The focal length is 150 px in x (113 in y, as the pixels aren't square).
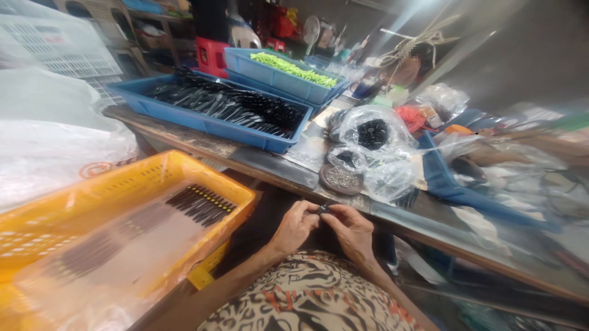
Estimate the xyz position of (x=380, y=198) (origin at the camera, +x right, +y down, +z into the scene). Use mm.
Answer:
(214, 104, 346)

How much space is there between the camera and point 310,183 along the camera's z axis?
33.1 cm

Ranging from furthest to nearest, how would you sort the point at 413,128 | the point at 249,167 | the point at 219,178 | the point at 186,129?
1. the point at 413,128
2. the point at 219,178
3. the point at 186,129
4. the point at 249,167

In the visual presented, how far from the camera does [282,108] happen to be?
1.394ft

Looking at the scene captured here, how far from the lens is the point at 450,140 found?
0.443m

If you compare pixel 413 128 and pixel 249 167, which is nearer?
pixel 249 167

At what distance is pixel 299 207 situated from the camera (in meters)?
0.252

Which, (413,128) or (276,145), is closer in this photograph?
(276,145)

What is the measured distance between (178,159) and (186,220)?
29.5 cm

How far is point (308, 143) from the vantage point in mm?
460

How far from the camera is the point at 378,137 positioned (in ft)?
1.575

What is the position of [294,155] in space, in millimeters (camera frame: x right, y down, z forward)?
(10, -39, 403)

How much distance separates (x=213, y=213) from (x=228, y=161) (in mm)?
369

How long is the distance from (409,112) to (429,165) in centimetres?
55.4

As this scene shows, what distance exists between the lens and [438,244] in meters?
0.332

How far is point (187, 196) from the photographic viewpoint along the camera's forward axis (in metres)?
0.596

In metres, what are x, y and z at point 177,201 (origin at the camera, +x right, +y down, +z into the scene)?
(-0.449, 0.190, 0.573)

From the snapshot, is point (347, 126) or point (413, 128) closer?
point (347, 126)

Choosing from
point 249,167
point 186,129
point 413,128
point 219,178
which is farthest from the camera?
point 413,128

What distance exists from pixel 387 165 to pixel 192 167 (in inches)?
22.13

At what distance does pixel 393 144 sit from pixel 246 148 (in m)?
0.437

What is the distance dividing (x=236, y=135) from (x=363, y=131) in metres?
0.408

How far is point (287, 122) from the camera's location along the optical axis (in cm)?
45.4
